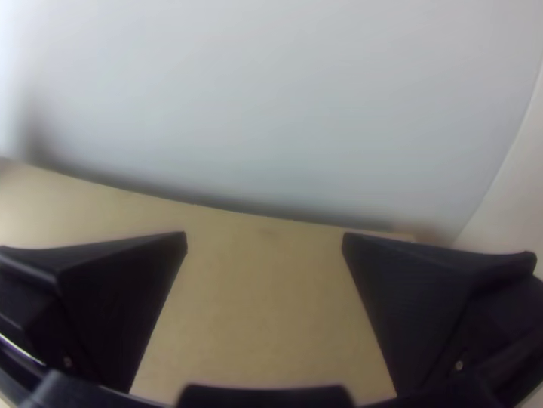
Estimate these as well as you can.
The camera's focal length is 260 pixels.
As the crow flies, the surface at <134, 286> to the surface at <110, 43> is 21.7 inches.
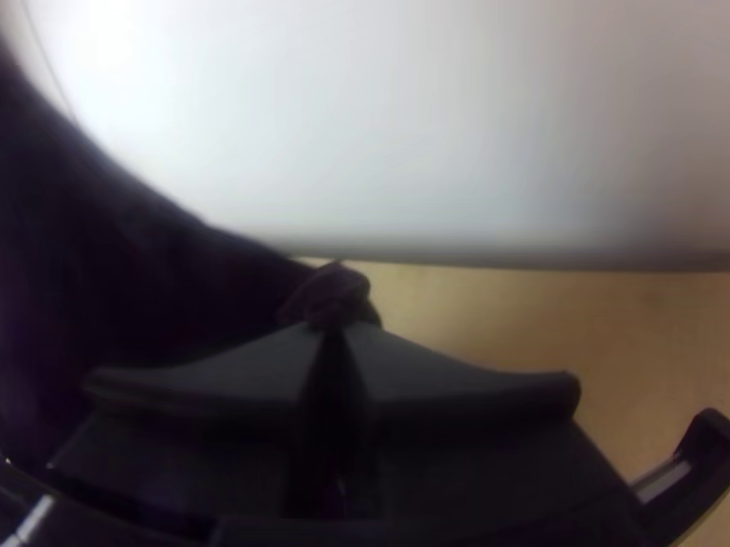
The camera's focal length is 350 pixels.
As the crow flies, the surface at <483, 419> to the surface at <614, 207> is 19.8 inches.
